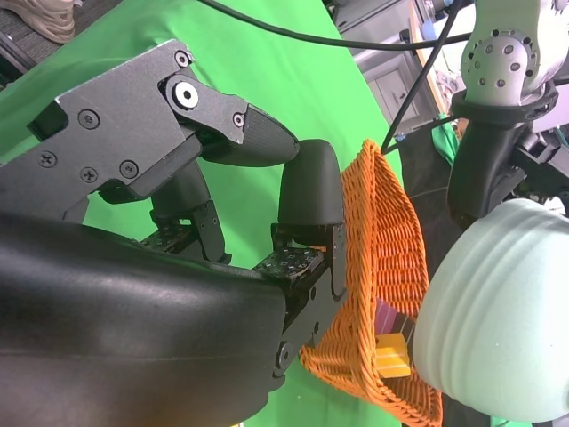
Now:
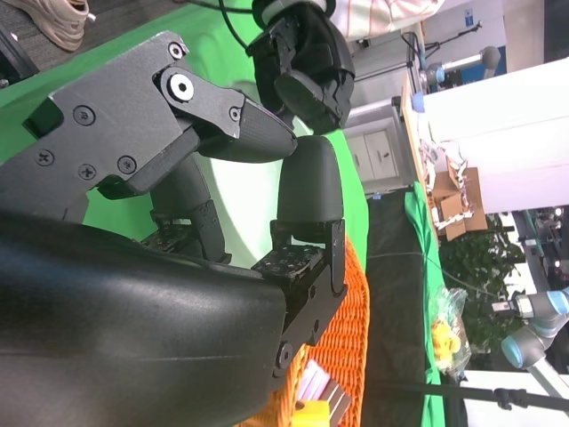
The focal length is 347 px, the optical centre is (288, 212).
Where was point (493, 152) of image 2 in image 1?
hidden
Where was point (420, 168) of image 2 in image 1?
[440, 101]
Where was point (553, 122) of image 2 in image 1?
out of view
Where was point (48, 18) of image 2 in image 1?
[36, 13]
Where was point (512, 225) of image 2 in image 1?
hidden
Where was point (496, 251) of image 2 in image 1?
hidden
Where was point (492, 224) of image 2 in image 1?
hidden
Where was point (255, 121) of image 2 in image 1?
moved
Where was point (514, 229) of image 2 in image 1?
hidden
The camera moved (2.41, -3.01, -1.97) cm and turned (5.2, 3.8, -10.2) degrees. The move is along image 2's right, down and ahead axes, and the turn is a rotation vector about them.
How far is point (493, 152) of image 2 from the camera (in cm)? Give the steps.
Same point in image 1: hidden, so can't triangulate
Estimated depth ≈ 230.4 cm
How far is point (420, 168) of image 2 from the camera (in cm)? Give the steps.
Same point in image 1: (440, 101)
Lens distortion: small
With the camera's turn undone = (440, 101) rotated by (-5.2, -3.8, 10.2) degrees = (424, 162)
Disparity in y = 162 − 168 = -6 px, too small to triangulate
Estimated depth ≈ 201.2 cm
